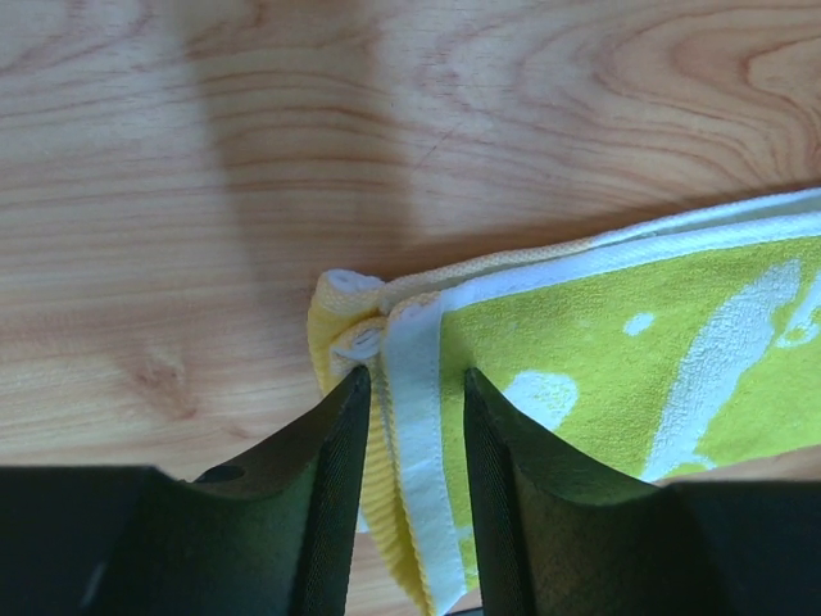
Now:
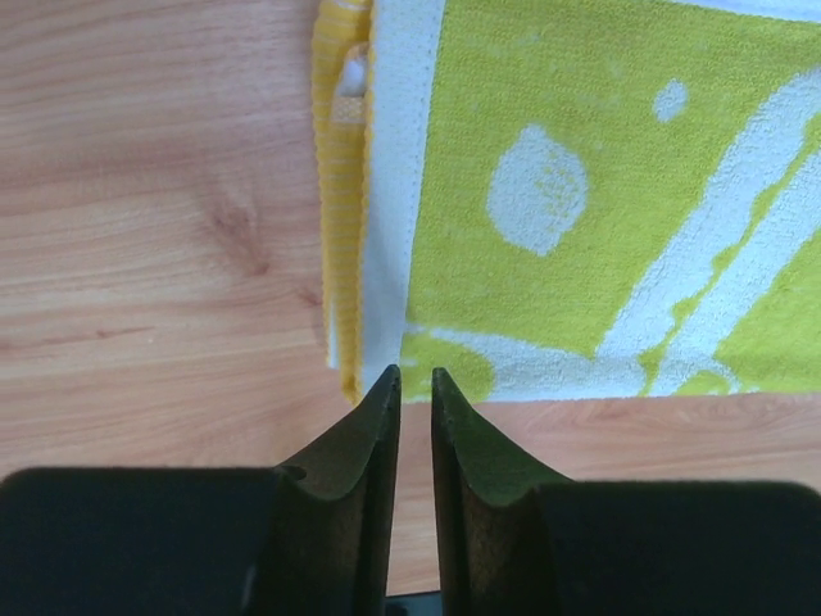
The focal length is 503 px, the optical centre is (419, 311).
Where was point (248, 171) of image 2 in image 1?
[179, 335]
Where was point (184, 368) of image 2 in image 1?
hidden
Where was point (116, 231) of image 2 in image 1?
[11, 390]
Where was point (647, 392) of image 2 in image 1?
hidden
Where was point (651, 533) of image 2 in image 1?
on the gripper
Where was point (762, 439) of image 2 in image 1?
hidden
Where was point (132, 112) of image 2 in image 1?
[41, 287]
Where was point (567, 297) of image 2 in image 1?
hidden
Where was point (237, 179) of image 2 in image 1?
[166, 342]
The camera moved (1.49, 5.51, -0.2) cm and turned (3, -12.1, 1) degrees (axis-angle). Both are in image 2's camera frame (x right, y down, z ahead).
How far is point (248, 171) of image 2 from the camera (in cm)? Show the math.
Same point in image 1: (179, 335)
Lens distortion: small
Corrected for the turn = (179, 335) rotated by (-3, 12.1, -1) degrees = (299, 362)
Disparity in y = 362 - 171 = 191 px
Pixels from centre = 362 - 311 = 51 px
Depth = (focal length * move down - pixels from centre * move ahead) / disparity = (503 * 5.51 - 51 * (-0.2)) / 191 = (2771.53 - (-10.2)) / 191 = 2781.73 / 191 = 14.6 cm
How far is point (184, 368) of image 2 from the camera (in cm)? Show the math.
Same point in image 1: hidden, so can't triangulate
Depth by eye ~ 19.2 cm
